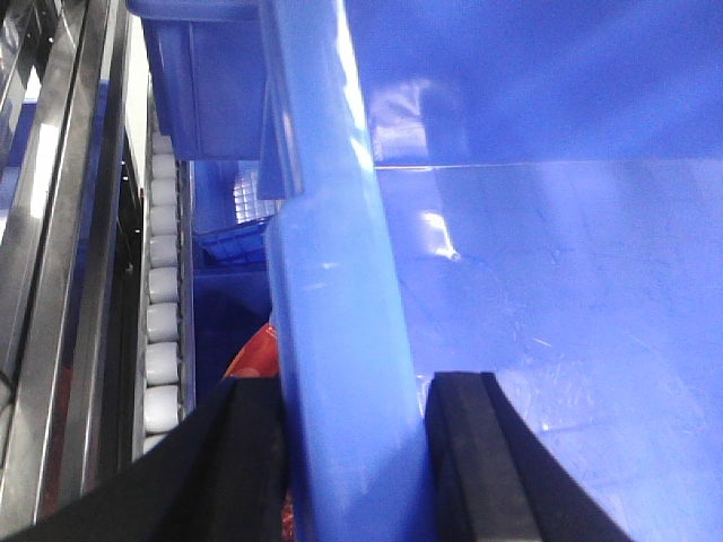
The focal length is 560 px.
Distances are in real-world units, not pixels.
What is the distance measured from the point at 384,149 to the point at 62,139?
0.346 metres

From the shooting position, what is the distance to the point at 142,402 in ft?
1.370

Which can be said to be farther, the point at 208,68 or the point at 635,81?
the point at 208,68

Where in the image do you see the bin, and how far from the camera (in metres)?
(542, 225), 0.333 metres

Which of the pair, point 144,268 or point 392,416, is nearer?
point 392,416

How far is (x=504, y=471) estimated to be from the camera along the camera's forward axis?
0.077m

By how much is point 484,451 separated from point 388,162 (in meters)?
0.264

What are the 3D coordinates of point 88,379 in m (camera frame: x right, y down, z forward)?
(-0.189, 0.098, 0.410)

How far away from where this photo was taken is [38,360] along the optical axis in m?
0.394

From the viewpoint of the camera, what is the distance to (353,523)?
82 mm

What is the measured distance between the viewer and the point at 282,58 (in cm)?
11.0

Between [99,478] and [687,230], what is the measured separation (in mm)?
417

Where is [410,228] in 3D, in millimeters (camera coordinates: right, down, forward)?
(36, -10, 320)

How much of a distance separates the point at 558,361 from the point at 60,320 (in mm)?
347

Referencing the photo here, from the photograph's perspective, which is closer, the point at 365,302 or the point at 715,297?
the point at 365,302

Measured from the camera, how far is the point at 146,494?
0.232ft

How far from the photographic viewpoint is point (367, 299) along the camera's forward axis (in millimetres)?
95

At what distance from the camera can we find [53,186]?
0.480 m
